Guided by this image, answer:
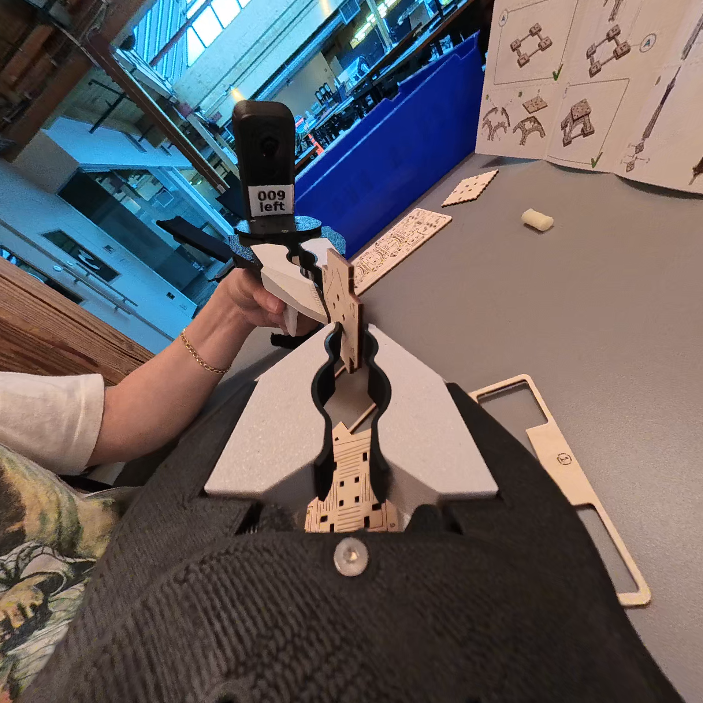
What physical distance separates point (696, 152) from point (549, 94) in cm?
15.5

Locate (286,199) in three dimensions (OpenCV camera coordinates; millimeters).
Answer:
(-59, -139, 270)

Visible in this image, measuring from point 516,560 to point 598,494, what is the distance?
0.294 feet

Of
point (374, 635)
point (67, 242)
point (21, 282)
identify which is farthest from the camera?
point (67, 242)

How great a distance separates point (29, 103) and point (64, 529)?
18.734ft

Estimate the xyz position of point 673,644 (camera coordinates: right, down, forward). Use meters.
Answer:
(0.091, 0.083, 0.083)

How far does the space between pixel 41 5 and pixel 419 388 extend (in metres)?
5.307

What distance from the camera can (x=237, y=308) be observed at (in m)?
0.318

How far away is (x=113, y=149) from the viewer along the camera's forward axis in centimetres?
469.1

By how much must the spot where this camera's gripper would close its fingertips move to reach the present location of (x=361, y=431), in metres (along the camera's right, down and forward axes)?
(0.007, 0.070, 0.052)

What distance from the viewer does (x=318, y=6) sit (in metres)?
4.948

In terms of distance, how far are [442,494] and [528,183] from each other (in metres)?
0.317

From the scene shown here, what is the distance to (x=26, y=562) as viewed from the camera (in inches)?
9.21

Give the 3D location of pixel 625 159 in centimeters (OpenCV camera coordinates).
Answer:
(18.8, -13.2, 20.2)

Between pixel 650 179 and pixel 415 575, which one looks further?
pixel 650 179

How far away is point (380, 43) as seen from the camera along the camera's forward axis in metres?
4.793

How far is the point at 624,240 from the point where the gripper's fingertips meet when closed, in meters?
0.171

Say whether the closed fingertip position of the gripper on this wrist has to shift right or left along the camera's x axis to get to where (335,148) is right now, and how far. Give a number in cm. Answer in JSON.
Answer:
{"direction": "left", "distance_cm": 2.9}

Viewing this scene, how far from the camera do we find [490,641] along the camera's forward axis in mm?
41

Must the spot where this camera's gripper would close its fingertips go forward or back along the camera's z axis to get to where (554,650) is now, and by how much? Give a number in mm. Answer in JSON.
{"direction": "back", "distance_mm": 112}

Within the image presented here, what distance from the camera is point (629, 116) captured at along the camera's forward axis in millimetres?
198

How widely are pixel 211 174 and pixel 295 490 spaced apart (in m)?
5.479

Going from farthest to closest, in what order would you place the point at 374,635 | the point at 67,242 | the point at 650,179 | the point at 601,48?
the point at 67,242 → the point at 601,48 → the point at 650,179 → the point at 374,635

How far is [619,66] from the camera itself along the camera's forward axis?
0.200m

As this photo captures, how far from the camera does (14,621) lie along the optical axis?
0.206m

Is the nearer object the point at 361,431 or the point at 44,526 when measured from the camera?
the point at 361,431

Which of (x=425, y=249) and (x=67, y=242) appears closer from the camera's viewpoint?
(x=425, y=249)
